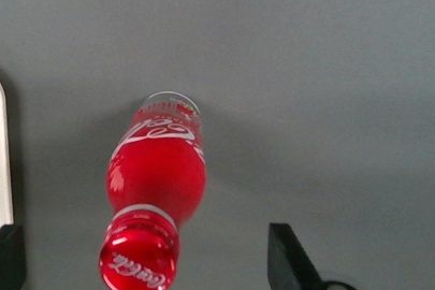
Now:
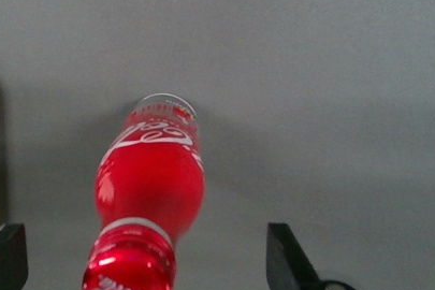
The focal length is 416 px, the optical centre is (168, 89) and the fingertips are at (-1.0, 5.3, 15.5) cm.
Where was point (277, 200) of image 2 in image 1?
[277, 190]
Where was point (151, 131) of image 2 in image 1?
[157, 127]
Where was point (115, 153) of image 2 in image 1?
[124, 148]
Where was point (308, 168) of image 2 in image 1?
[306, 159]
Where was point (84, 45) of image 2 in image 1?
[93, 48]
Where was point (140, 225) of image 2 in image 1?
[148, 210]
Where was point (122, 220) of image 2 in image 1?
[132, 206]
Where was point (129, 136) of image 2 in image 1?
[136, 133]
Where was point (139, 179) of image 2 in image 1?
[146, 171]
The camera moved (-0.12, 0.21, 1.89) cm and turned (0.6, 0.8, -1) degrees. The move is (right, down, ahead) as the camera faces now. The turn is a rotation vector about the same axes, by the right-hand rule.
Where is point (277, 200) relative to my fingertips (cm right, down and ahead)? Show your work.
Match in image 1: (277, 190)
Lens distortion: small
Without the rotation = (277, 190) rotated by (-0.6, -0.8, 1) degrees = (269, 196)
Disparity in x = 269 − 277 = -8 px, too small to triangulate
Estimated depth ≈ 30.5 cm
Right of the camera = (x − centre x) × depth ÷ focal length = (277 − 168) × 30.5 ÷ 416 = 8.0 cm
Down from the camera = (y − centre y) × depth ÷ focal length = (200 − 89) × 30.5 ÷ 416 = 8.1 cm
Offset = (right, down, depth) − fingertips = (8.0, 8.1, 30.5) − (-1.0, 5.3, 15.5) = (9.0, 2.8, 15.0) cm
Between the fingers? no
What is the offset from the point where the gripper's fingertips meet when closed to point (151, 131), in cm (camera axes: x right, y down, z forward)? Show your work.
Match in image 1: (157, 127)
Lens distortion: small
Without the rotation = (157, 127) rotated by (-0.6, -0.8, 1) degrees = (150, 131)
Disparity in x = 150 − 151 = -1 px, too small to triangulate
Estimated depth ≈ 19.9 cm
Right of the camera = (x − centre x) × depth ÷ focal length = (151 − 168) × 19.9 ÷ 416 = -0.8 cm
Down from the camera = (y − centre y) × depth ÷ focal length = (131 − 89) × 19.9 ÷ 416 = 2.0 cm
Offset = (right, down, depth) − fingertips = (-0.8, 2.0, 19.9) − (-1.0, 5.3, 15.5) = (0.2, -3.3, 4.4) cm
Between the fingers? no
